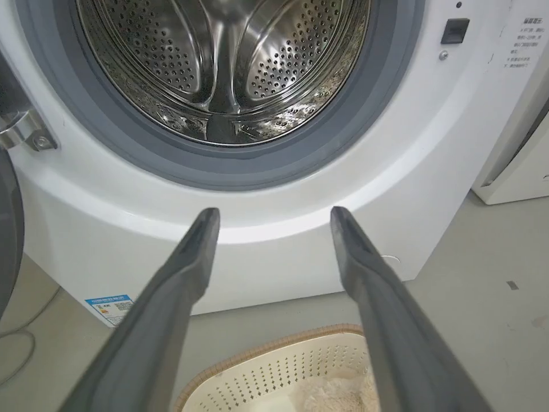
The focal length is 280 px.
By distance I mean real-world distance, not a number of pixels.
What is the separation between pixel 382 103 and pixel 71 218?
0.376 metres

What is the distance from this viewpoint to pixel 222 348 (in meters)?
0.523

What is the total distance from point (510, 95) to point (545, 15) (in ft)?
0.260

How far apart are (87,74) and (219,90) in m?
0.405

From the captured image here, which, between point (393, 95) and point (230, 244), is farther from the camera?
point (230, 244)

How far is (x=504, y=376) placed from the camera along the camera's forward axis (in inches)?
18.25

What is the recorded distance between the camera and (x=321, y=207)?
1.313 feet

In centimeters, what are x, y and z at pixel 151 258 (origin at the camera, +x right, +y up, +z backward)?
(-17.3, -7.4, -40.1)

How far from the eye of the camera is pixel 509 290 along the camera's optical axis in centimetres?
57.5

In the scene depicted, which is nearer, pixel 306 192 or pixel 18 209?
pixel 18 209

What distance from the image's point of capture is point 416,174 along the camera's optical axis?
1.166ft

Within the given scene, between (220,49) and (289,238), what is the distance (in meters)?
0.444

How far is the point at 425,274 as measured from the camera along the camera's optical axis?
24.05 inches

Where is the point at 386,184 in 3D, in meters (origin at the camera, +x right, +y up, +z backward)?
(0.147, 0.028, -0.367)

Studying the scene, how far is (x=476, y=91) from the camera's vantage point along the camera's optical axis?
0.928 ft

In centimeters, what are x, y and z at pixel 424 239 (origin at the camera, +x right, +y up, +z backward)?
(25.0, -5.6, -46.8)

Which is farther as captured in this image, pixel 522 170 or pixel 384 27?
pixel 522 170

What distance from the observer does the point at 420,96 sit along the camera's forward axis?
302 millimetres

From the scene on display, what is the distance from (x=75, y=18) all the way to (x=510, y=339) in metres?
0.801

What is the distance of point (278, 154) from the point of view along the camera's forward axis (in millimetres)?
373

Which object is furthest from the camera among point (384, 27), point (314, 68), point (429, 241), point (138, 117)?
point (314, 68)

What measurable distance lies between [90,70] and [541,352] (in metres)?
0.812

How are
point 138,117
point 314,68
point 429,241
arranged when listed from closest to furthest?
point 138,117 → point 429,241 → point 314,68
